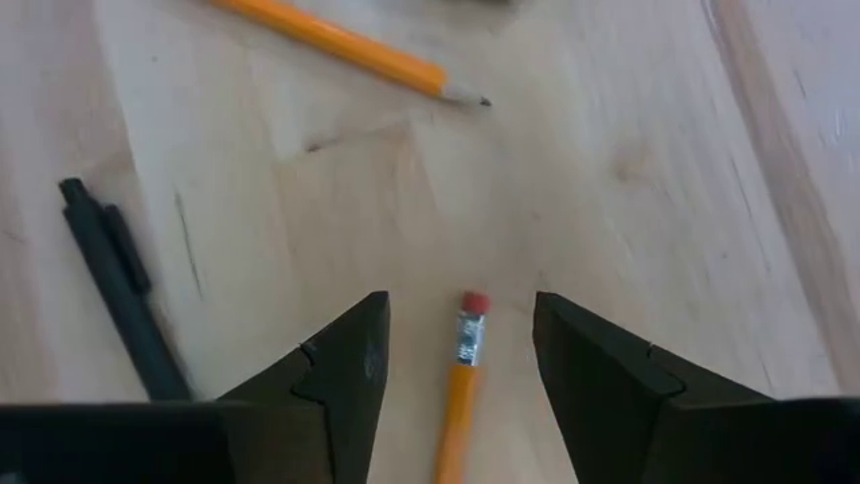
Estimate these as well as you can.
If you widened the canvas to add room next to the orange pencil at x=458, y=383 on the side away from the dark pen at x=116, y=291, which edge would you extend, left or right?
right
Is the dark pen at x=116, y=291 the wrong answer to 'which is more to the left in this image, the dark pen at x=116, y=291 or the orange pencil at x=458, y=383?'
no
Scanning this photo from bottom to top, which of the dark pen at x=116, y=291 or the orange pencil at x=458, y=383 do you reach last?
the dark pen
